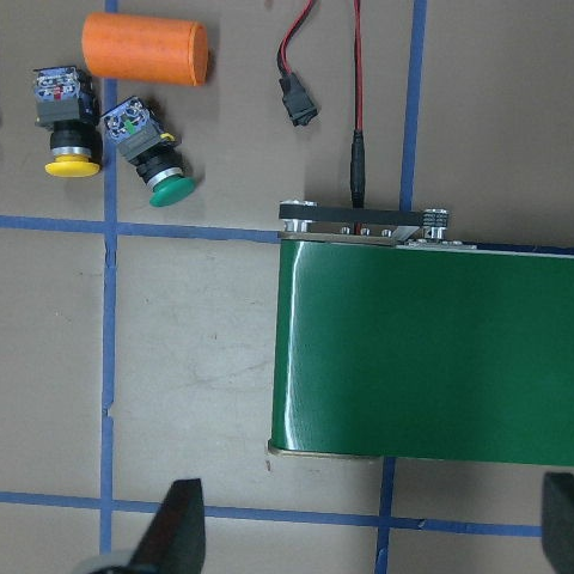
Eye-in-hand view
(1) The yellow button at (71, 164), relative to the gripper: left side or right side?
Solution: left
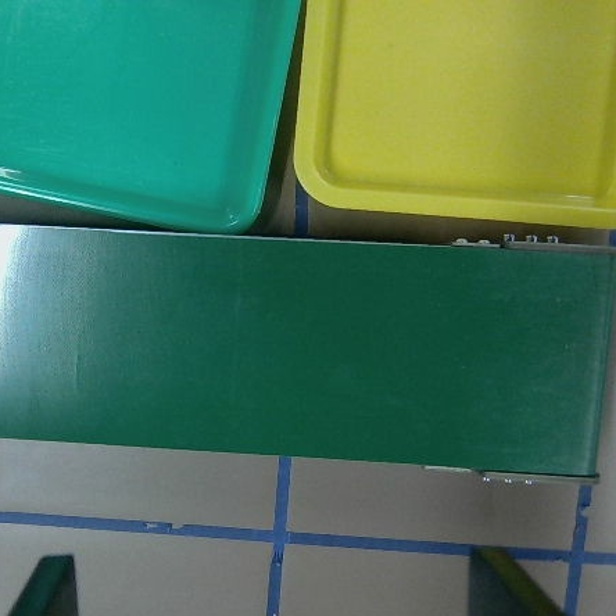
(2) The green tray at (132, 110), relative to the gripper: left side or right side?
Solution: left
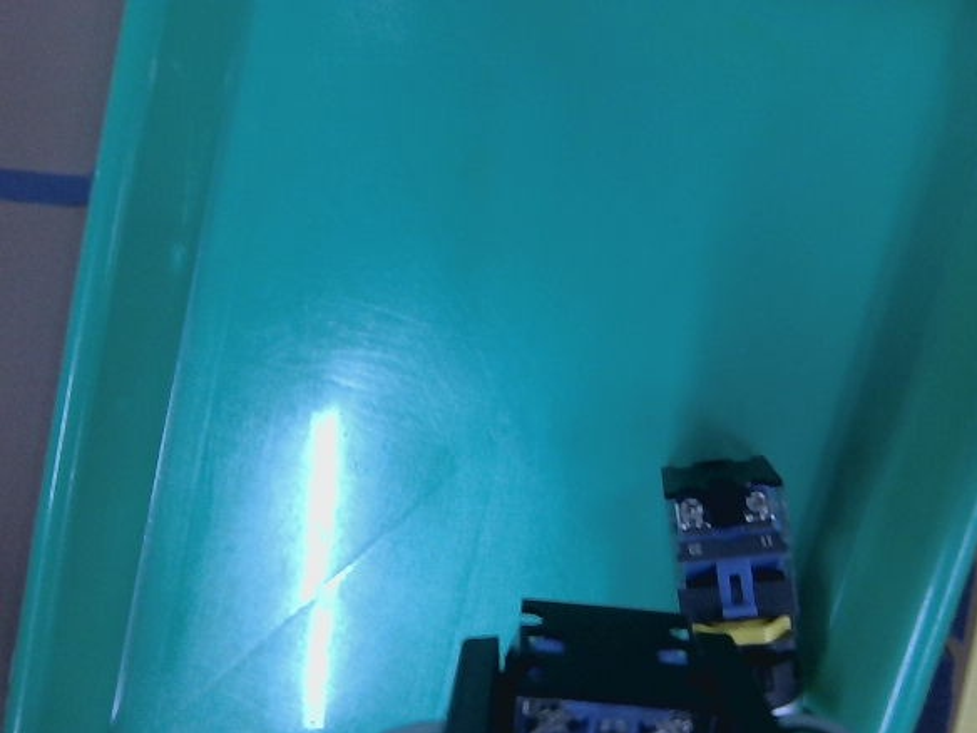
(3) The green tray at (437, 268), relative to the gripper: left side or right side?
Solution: left
